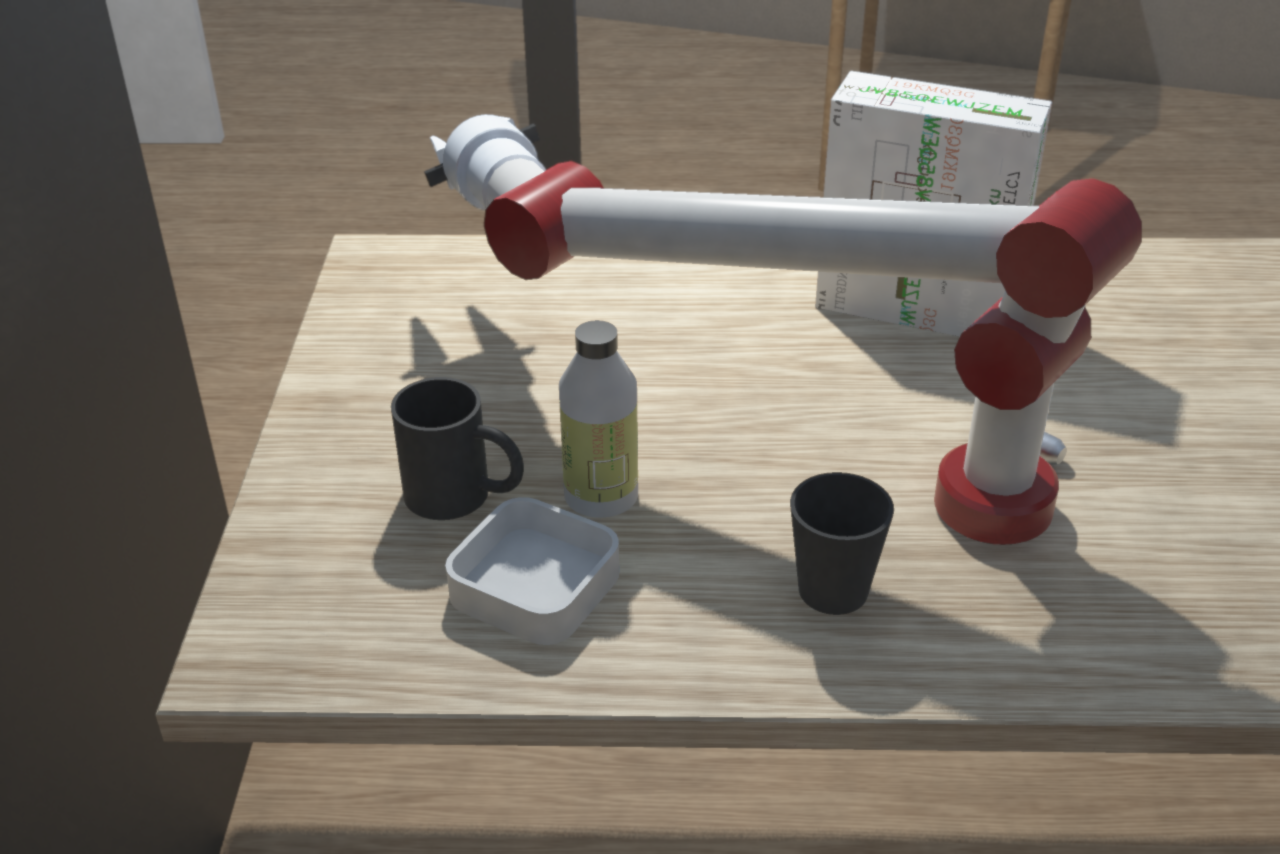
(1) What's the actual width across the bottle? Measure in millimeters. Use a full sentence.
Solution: A gripper closing on the bottle needs an opening of about 55 mm.
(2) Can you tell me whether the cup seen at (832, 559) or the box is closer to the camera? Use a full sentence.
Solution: Of the two, the cup seen at (832, 559) and the box, the one nearest the camera is the cup.
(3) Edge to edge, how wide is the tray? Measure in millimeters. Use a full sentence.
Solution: To grasp the tray, the gripper must open about 106 mm.
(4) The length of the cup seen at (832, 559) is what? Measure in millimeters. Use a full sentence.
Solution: The length of the cup seen at (832, 559) is about 97 mm.
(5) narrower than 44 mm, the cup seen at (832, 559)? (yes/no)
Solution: no
